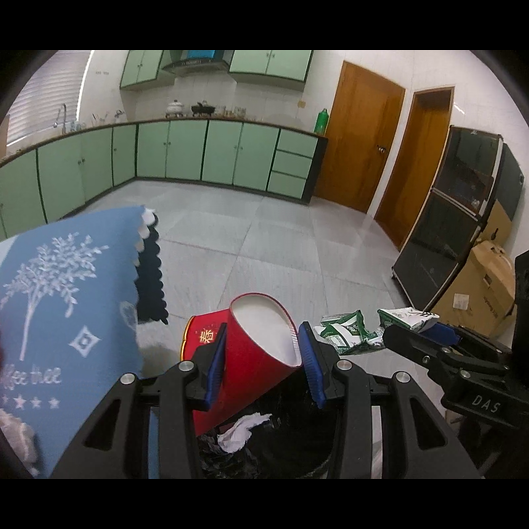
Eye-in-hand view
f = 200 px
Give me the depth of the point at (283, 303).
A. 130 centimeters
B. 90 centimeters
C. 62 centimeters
B. 90 centimeters

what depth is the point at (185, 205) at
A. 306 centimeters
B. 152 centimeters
B. 152 centimeters

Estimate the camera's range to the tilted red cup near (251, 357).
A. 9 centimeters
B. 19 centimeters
A. 9 centimeters

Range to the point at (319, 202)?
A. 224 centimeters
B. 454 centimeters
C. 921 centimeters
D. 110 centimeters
A. 224 centimeters

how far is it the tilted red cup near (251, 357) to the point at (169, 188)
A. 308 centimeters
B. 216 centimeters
B. 216 centimeters

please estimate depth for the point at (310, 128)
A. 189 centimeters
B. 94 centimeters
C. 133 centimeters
A. 189 centimeters

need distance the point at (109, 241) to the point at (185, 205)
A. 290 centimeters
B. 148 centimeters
B. 148 centimeters

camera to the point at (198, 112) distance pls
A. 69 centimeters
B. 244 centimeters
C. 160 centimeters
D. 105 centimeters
C. 160 centimeters

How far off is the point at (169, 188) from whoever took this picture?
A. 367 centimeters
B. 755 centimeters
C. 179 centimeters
C. 179 centimeters

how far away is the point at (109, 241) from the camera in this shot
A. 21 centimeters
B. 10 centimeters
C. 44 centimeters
A. 21 centimeters

